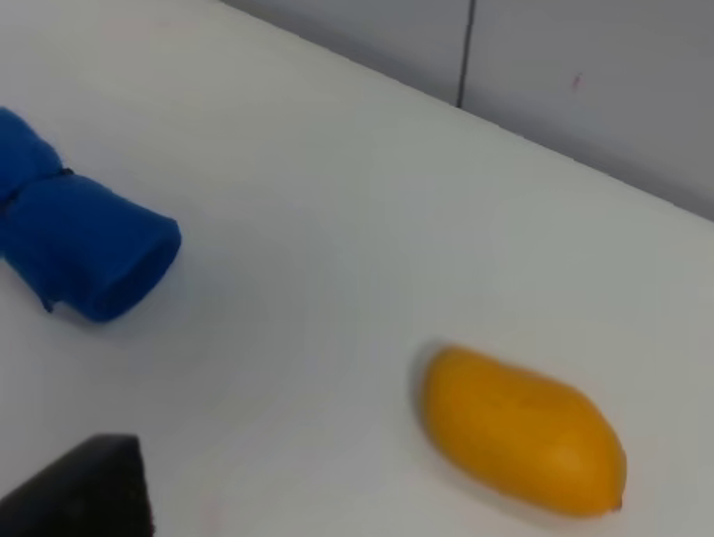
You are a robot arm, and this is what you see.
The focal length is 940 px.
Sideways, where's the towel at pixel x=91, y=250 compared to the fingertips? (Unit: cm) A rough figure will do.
21 cm left
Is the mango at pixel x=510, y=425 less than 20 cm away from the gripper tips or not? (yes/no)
no
